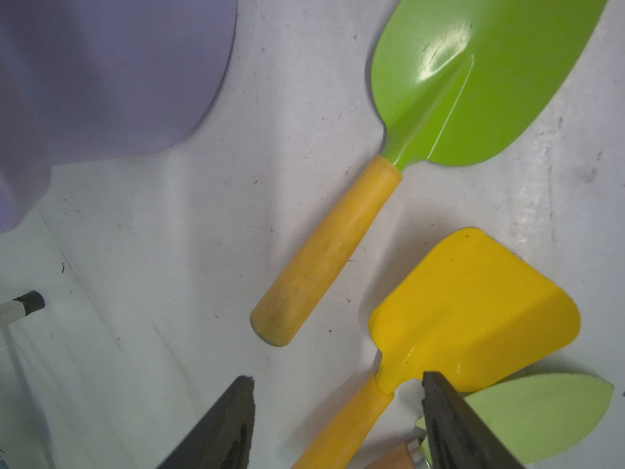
How far is the point at x=313, y=58 to the point at x=440, y=405, in inches? -> 5.5 inches
What's the camera depth reading for the point at x=99, y=306, in inches? -> 8.3 inches
What depth does the camera see the point at x=440, y=405 at, in inches? -> 3.0 inches
